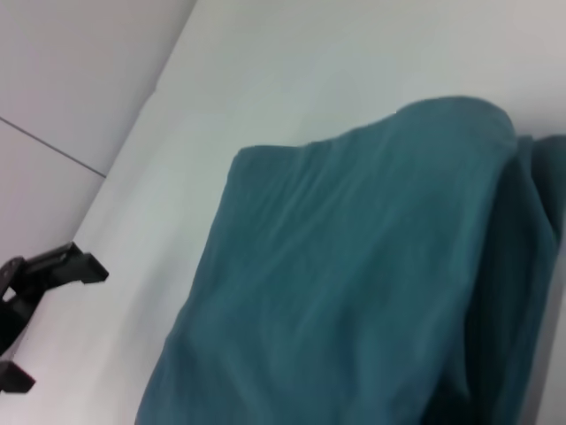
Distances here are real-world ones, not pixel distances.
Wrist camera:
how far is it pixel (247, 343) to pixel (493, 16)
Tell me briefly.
~10.3 in
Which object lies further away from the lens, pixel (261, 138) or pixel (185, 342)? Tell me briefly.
Pixel (261, 138) is further.
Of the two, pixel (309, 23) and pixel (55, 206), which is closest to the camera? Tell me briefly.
Pixel (309, 23) is nearer.
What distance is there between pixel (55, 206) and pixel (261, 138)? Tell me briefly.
Around 18.2 in, point to point.
